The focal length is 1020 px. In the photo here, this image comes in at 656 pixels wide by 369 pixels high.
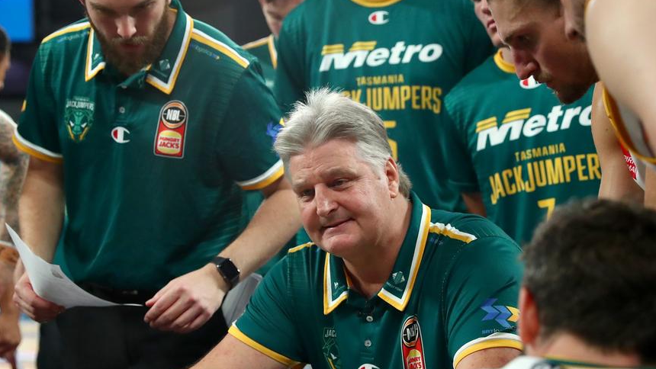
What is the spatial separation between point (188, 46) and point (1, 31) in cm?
214

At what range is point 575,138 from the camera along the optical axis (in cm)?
333

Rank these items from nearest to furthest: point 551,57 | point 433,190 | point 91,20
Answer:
point 551,57
point 91,20
point 433,190

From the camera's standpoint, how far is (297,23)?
13.9 ft

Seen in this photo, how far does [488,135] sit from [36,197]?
155 cm

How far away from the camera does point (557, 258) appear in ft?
4.12

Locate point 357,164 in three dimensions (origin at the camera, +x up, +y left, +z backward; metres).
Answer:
(0.05, -0.08, -2.69)

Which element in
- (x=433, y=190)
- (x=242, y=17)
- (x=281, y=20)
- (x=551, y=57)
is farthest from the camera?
(x=242, y=17)

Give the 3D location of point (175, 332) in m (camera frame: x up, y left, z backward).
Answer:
(-0.47, 0.48, -3.25)

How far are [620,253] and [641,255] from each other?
25 mm

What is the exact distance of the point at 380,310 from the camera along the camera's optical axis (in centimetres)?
262

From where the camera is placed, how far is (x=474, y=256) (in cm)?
255

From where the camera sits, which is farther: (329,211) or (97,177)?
(97,177)

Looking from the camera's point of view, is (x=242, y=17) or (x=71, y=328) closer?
(x=71, y=328)

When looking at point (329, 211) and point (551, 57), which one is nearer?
point (551, 57)

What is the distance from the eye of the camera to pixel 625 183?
2591 millimetres

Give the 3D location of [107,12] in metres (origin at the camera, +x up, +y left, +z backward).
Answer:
(0.53, 0.68, -3.16)

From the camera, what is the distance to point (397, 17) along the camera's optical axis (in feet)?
13.2

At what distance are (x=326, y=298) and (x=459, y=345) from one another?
16.8 inches

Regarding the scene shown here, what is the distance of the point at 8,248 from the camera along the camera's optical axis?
3.84 meters

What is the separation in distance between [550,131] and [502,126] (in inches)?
7.1

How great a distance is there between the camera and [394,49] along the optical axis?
3.95 meters

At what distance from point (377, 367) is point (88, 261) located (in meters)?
1.19
